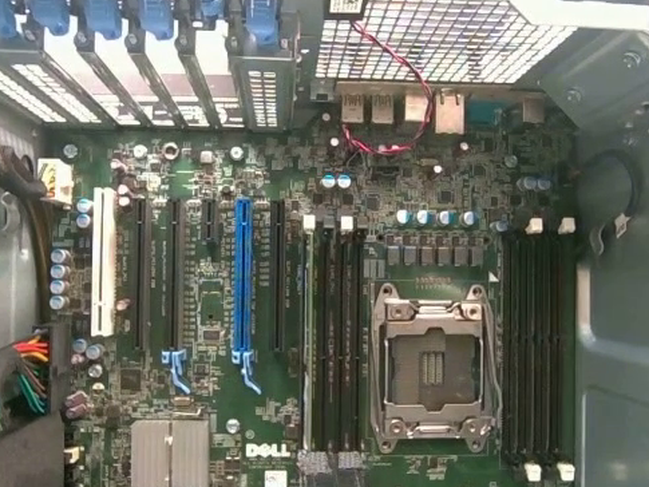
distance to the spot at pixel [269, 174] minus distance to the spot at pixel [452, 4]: 4.2 inches
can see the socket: yes
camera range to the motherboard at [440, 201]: 13.1 inches
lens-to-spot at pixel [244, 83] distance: 9.7 inches
